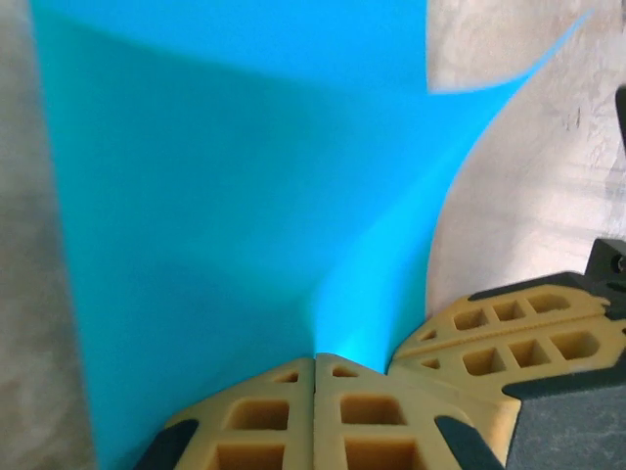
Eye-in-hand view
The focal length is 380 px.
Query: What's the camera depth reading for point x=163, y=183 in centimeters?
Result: Roughly 5.7 cm
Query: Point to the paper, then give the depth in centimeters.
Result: x=235, y=196, 6.6 cm
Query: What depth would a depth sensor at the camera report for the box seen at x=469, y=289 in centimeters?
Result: I'd need a view that shows the box, and this one doesn't.
